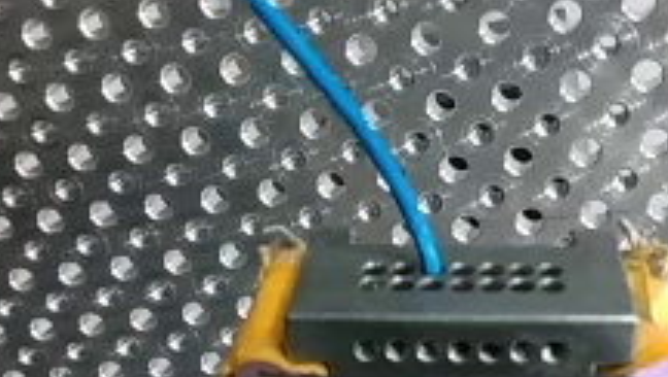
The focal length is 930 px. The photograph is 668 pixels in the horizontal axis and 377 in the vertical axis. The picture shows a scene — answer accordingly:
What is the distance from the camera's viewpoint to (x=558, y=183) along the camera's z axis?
0.275 meters

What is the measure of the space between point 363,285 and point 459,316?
14 mm

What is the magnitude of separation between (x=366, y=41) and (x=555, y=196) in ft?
0.236

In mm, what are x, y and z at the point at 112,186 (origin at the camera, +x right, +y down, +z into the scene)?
(-71, 0, 317)

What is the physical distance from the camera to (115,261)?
1.077 ft

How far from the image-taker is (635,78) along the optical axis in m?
0.254

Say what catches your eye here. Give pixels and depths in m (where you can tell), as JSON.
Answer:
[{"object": "blue cable", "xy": [316, 75]}, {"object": "grey connector", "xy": [456, 322], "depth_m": 0.109}]

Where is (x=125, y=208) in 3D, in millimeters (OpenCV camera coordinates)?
(-68, 7, 319)

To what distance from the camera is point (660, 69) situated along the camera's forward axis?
251 mm

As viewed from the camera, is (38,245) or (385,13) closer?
(385,13)

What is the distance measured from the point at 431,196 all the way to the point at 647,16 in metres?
0.085

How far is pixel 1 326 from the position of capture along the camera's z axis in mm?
352

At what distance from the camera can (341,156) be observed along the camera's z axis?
0.289 meters

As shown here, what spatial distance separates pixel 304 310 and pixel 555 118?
175 mm

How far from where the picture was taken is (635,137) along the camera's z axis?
0.260m

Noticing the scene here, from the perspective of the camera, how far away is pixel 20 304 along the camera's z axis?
1.136 feet
